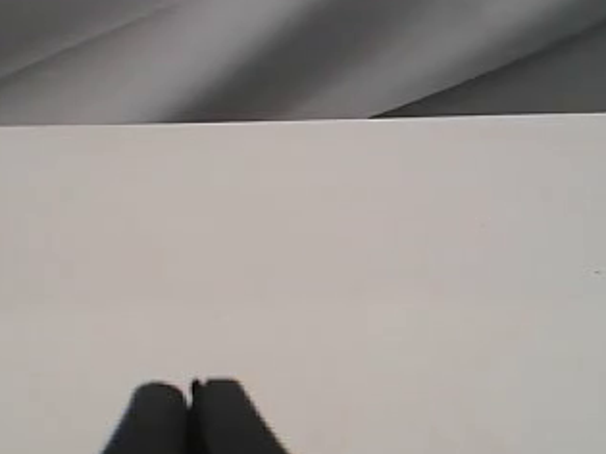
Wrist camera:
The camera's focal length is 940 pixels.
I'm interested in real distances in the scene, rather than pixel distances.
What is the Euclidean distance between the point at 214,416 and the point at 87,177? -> 55.7 cm
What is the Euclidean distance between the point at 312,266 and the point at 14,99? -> 59.7 cm
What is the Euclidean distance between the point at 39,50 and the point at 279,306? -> 59.4 cm
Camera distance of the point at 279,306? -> 49.2 cm
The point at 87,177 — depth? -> 64.1 cm
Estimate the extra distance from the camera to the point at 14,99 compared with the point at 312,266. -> 47.8 cm
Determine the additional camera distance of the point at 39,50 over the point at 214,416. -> 86.9 cm
